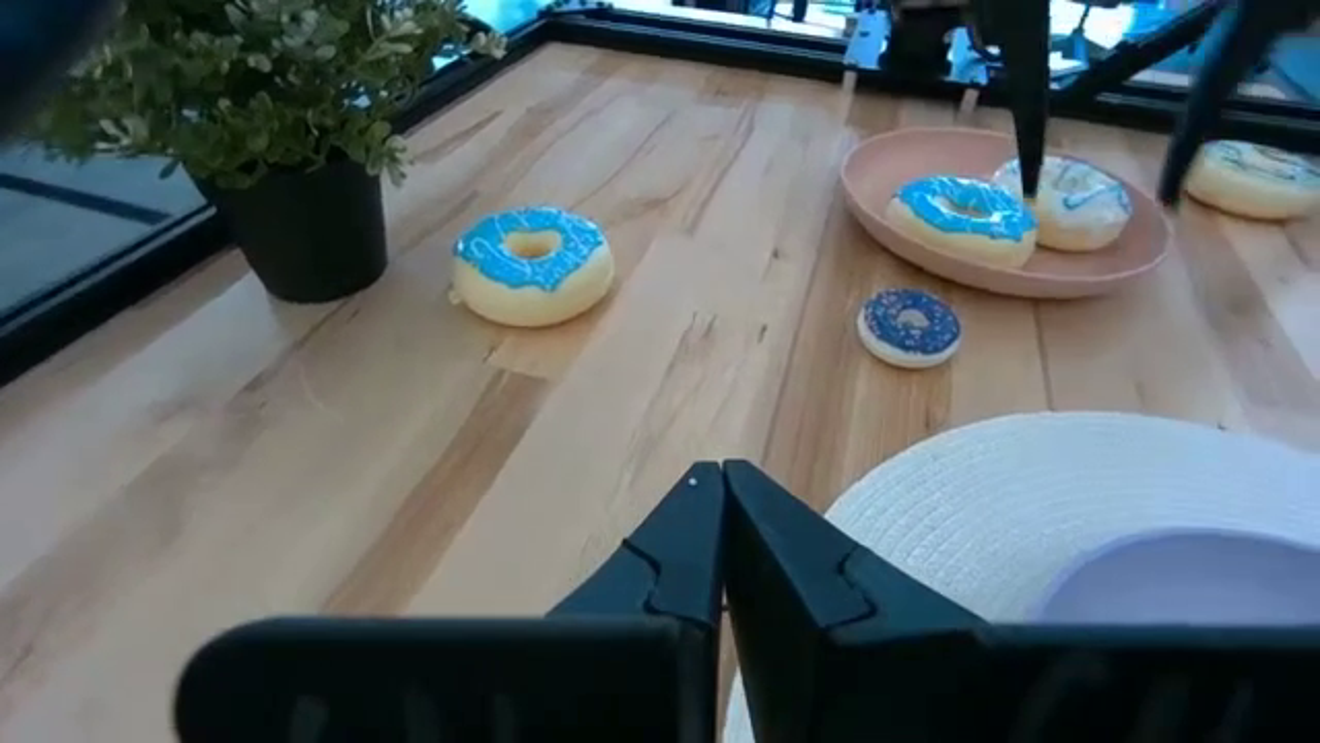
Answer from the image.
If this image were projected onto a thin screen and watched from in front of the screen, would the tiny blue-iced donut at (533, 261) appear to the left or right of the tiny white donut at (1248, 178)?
left
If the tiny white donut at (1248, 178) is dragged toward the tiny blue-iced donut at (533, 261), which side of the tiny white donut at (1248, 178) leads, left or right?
left
